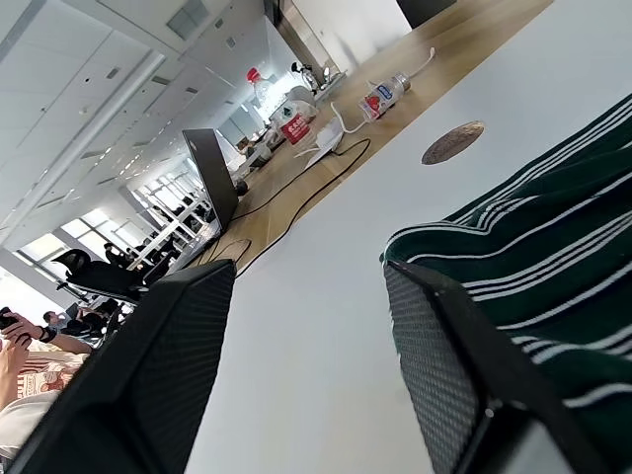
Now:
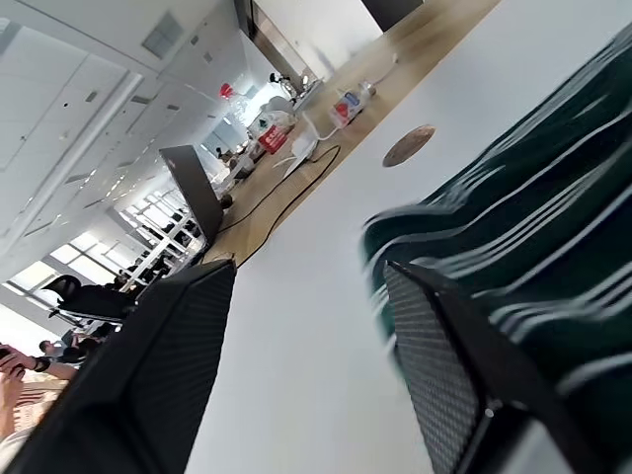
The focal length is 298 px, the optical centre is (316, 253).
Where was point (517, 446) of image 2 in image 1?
on the gripper
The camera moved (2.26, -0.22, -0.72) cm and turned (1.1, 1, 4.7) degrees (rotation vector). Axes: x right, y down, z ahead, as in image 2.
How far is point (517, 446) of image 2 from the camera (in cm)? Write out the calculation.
Same point in image 1: it moves with the camera, so can't triangulate
Depth ~ 4.6 cm
